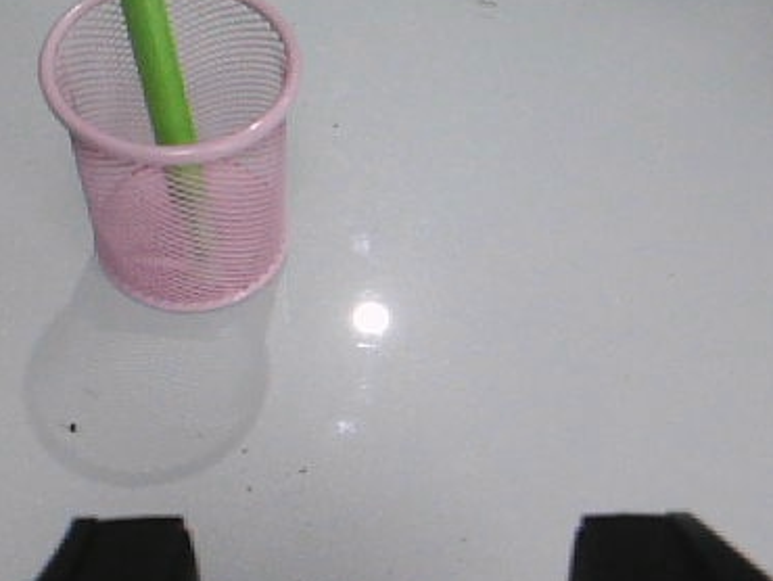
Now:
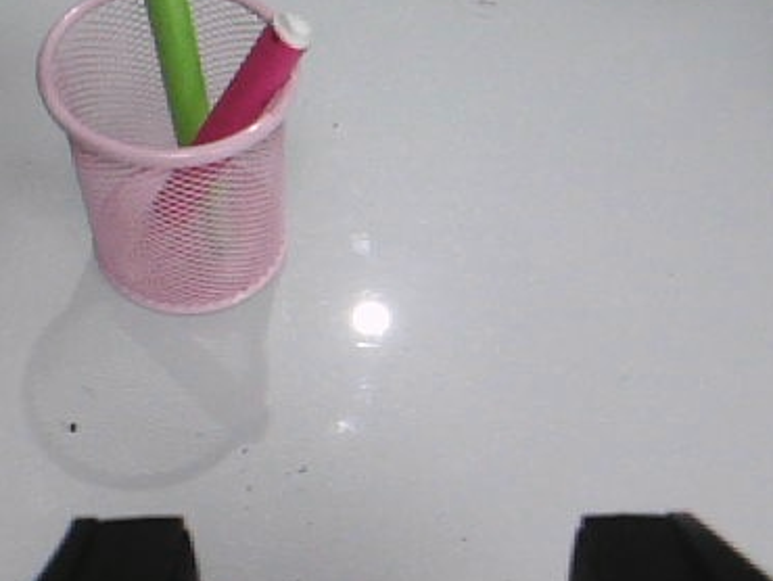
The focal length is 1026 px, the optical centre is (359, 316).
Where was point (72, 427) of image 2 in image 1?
[72, 427]
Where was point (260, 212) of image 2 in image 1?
[260, 211]
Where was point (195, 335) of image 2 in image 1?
[195, 334]
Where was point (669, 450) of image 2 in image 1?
[670, 450]
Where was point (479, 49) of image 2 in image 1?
[480, 48]
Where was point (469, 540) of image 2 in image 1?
[469, 540]
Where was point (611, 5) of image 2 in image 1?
[611, 5]
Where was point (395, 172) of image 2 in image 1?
[396, 172]
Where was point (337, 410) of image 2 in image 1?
[337, 410]
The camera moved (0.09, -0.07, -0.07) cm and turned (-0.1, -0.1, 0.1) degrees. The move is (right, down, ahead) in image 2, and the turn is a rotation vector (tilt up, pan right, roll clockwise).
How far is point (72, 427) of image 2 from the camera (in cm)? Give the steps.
Match in image 1: (72, 427)
Lens distortion: small
With the camera's turn undone = (72, 427) rotated by (0.1, 0.1, -0.1) degrees = (74, 426)
Shift in x = 74 - 72 = 2 px, too small to triangulate
Estimated depth ≈ 39.3 cm
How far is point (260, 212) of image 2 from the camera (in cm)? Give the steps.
Match in image 1: (260, 211)
Lens distortion: small
With the camera's turn undone = (260, 211) rotated by (0.1, 0.1, -0.1) degrees = (262, 209)
Shift in y = 209 - 212 = -3 px, too small to triangulate
Estimated depth ≈ 39.0 cm
